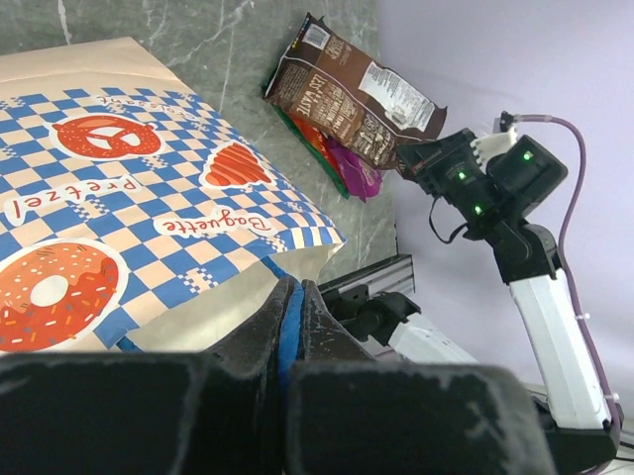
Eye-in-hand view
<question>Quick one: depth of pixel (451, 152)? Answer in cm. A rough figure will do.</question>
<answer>52 centimeters.</answer>
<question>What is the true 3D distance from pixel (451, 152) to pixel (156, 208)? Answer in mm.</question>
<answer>433 millimeters.</answer>
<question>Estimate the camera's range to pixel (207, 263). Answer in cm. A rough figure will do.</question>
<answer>18 centimeters.</answer>
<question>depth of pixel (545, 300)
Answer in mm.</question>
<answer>455 millimeters.</answer>
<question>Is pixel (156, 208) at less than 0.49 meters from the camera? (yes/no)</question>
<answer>Yes.</answer>
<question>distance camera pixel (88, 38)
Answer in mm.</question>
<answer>409 millimeters.</answer>
